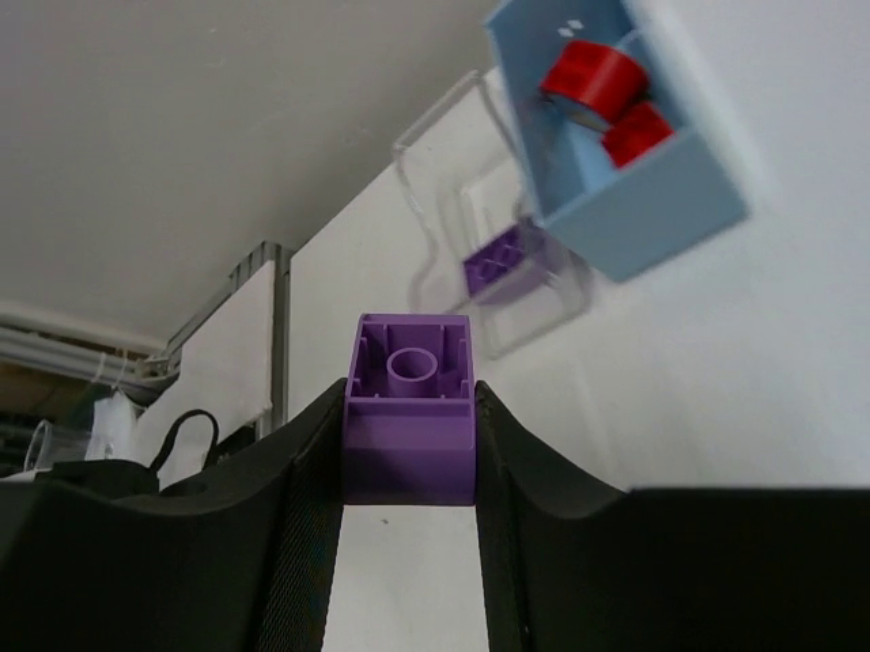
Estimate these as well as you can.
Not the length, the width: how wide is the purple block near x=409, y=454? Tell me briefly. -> From the image, the width of the purple block near x=409, y=454 is estimated at 3.1 centimetres.
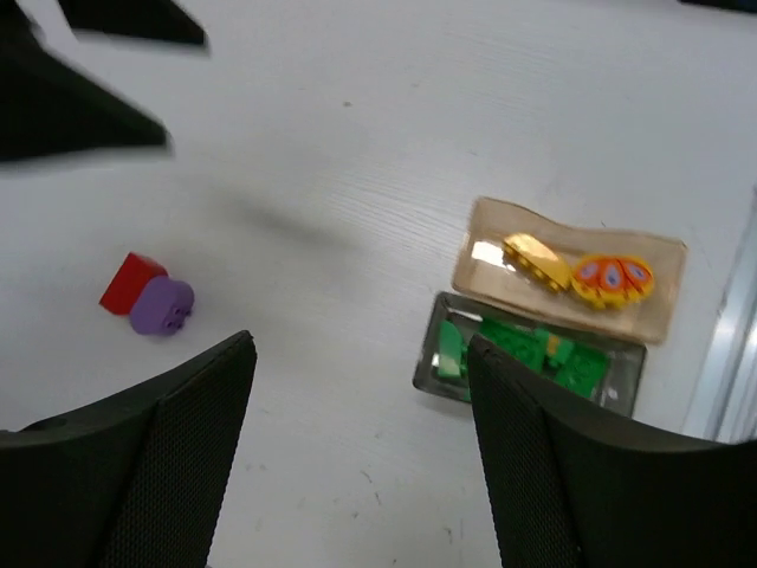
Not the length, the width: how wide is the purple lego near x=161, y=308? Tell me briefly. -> From the image, the width of the purple lego near x=161, y=308 is estimated at 5.0 centimetres.
